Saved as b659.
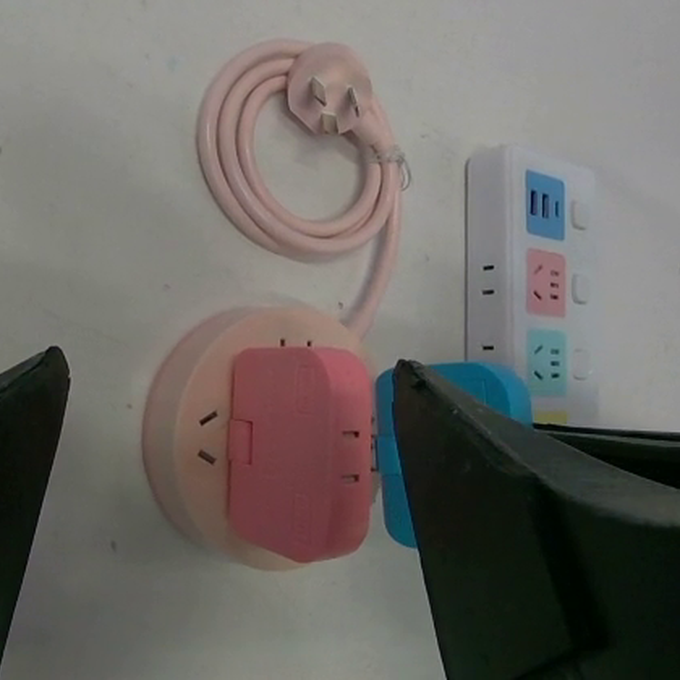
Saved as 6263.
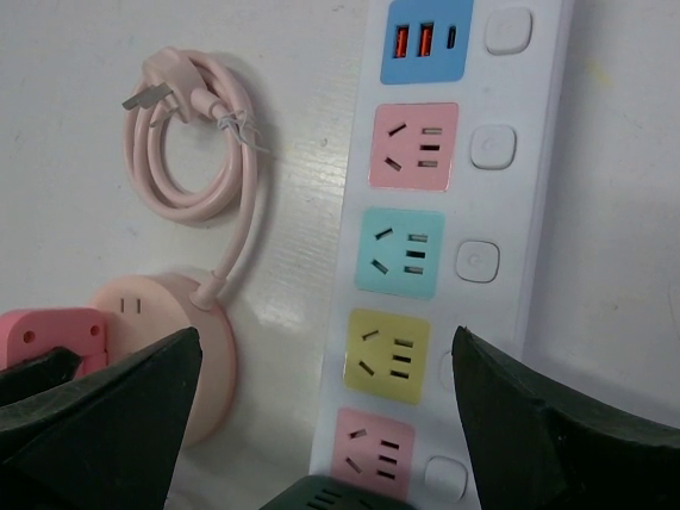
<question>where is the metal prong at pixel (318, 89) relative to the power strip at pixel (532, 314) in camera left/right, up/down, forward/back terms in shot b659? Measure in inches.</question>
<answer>Left by 4.6 inches; up by 3.8 inches; back by 2.2 inches.</answer>
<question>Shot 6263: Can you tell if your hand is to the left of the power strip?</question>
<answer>Yes.</answer>
